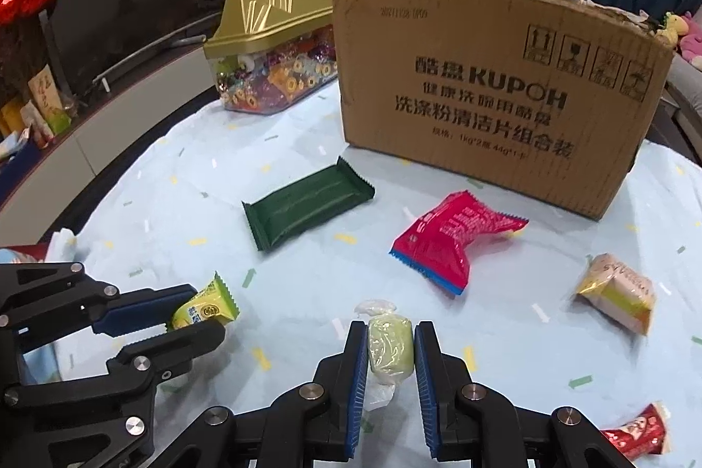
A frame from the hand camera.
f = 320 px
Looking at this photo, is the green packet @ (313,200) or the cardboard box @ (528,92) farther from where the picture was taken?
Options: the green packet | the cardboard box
the green packet
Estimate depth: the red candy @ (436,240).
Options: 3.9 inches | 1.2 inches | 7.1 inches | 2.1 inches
7.1 inches
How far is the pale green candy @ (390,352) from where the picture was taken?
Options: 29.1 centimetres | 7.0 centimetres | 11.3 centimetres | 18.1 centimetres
11.3 centimetres
